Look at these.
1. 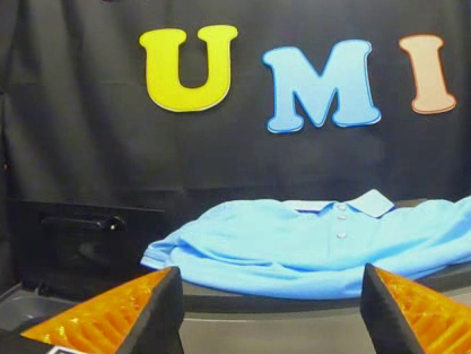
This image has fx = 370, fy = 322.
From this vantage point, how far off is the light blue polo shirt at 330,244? ~14.2 in.
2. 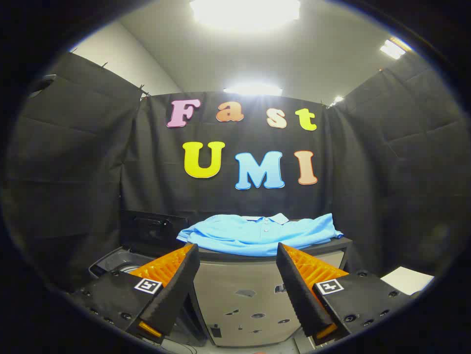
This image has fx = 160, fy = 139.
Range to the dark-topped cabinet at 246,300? ~9.9 in.
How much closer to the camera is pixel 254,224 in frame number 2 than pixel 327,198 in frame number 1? 28.2 in.
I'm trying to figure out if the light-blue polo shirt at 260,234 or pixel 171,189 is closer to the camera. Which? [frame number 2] The light-blue polo shirt at 260,234.
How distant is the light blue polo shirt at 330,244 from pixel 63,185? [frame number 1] ~39.6 in.
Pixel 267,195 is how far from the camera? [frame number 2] ~44.1 in.
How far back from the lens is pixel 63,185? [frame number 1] ~44.1 in.
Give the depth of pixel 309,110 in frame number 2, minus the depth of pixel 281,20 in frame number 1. 6.5 in.
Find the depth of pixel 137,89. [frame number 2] ~43.4 in.
